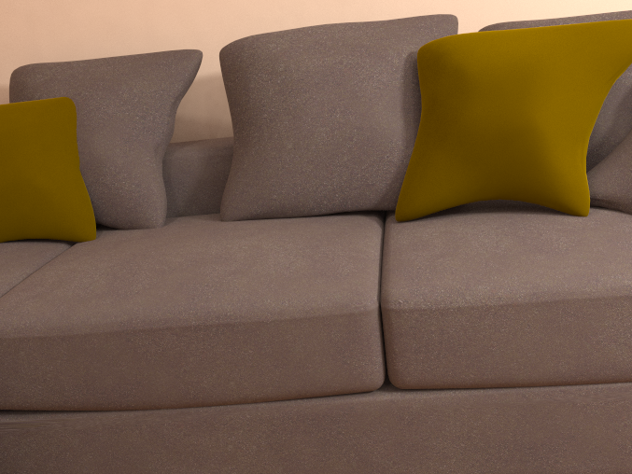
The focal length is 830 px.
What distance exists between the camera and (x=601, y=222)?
2052 millimetres

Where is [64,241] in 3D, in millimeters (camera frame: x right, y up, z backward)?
(-811, -14, -2664)

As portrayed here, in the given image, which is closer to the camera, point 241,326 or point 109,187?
point 241,326

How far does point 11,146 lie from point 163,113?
19.4 inches

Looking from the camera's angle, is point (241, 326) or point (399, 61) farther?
point (399, 61)

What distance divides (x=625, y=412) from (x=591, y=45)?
95 centimetres

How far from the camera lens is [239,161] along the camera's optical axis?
2619 mm

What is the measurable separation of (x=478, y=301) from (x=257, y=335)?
1.63 ft

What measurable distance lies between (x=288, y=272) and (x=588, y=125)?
0.87 meters

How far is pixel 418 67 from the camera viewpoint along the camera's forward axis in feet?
8.13

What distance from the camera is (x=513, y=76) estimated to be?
7.20 feet

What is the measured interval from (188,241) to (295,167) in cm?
41

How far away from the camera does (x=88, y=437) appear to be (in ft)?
6.53

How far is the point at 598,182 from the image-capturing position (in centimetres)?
215

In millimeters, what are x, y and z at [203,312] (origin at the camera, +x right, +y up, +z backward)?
(-257, -171, -1874)

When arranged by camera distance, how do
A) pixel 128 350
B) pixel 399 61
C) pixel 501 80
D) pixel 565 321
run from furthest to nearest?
1. pixel 399 61
2. pixel 501 80
3. pixel 128 350
4. pixel 565 321

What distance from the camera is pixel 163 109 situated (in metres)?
2.76

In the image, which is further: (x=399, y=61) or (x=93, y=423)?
(x=399, y=61)

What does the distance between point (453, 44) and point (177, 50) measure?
39.0 inches

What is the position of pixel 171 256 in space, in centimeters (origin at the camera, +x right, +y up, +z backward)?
(-38, -5, -219)

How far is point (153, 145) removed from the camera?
107 inches

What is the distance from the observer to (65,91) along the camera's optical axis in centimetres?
279

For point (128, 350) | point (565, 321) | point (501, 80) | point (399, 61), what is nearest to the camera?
point (565, 321)
